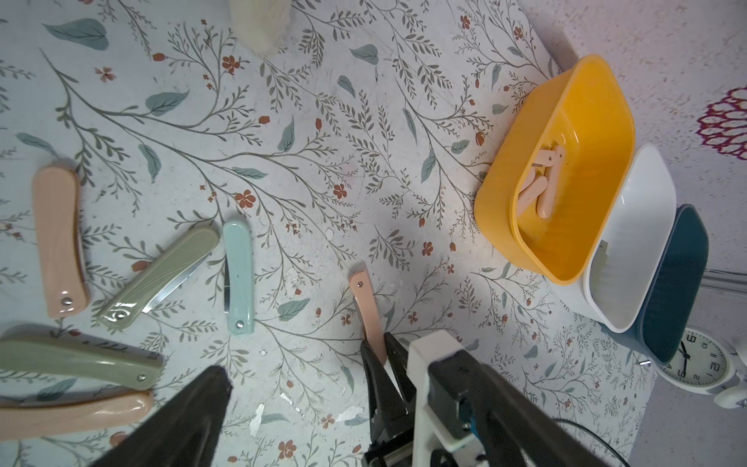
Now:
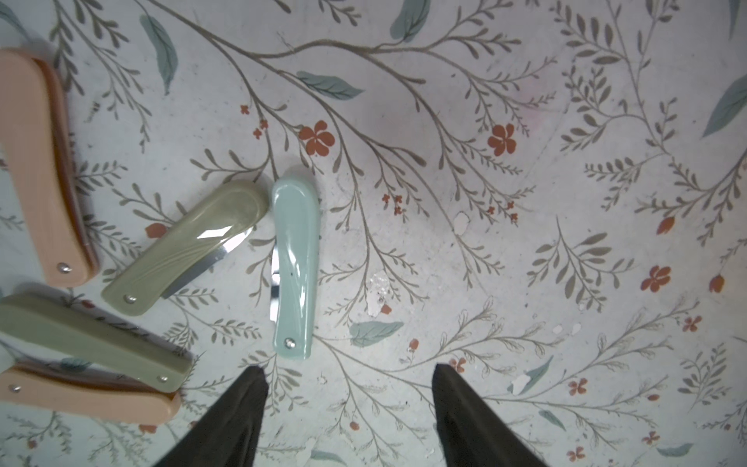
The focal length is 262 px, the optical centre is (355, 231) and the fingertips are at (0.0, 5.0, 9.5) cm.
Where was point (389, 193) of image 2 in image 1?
[289, 223]
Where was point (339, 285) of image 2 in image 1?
[267, 281]
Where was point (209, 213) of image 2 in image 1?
[182, 247]
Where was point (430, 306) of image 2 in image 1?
[323, 284]
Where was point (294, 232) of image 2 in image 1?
[237, 251]
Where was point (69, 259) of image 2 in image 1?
[73, 294]
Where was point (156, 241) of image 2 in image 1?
[140, 272]
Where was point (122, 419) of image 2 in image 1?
[99, 427]
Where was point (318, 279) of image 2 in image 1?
[254, 279]
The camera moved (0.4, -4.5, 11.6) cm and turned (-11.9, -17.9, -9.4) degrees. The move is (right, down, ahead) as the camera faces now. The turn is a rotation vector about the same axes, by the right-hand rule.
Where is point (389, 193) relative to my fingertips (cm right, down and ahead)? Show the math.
In image 1: (289, 223)
Lens distortion: small
Corrected for the turn = (289, 223) rotated by (11.9, 17.9, 9.4) degrees = (378, 164)
Shift in y = 164 - 193 = -29 px
Pixels from centre = 164 - 231 = -67 px
Depth = (focal length * move down - pixels from centre * move ahead) / shift = (262 * (-4.5) - (-67) * 11.6) / (-29) = (-1179 - (-777.2)) / (-29) = -401.8 / (-29) = 13.9 cm
Right of the camera = (x - centre x) * depth / focal length = (389 - 355) * 13.9 / 262 = 1.8 cm
Down from the camera = (y - centre y) * depth / focal length = (193 - 231) * 13.9 / 262 = -2.0 cm
Offset = (right, down, depth) - fingertips = (1.8, -2.0, 13.9) - (0.0, 5.0, 9.5) = (1.8, -7.0, 4.4) cm
Between the fingers? no
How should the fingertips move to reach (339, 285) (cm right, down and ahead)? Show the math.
In image 1: (267, 281)
Lens distortion: small
Corrected for the turn = (267, 281) rotated by (11.9, 17.9, 9.4) degrees = (350, 217)
Shift in y = 217 - 285 = -68 px
Pixels from centre = 217 - 231 = -14 px
Depth = (focal length * move down - pixels from centre * move ahead) / shift = (262 * (-4.5) - (-14) * 11.6) / (-68) = (-1179 - (-162.4)) / (-68) = -1016.6 / (-68) = 15.0 cm
Right of the camera ~ -1.0 cm
Down from the camera ~ 2.9 cm
Offset = (right, down, depth) - fingertips = (-1.0, 2.9, 15.0) - (0.0, 5.0, 9.5) = (-1.0, -2.1, 5.5) cm
Between the fingers? no
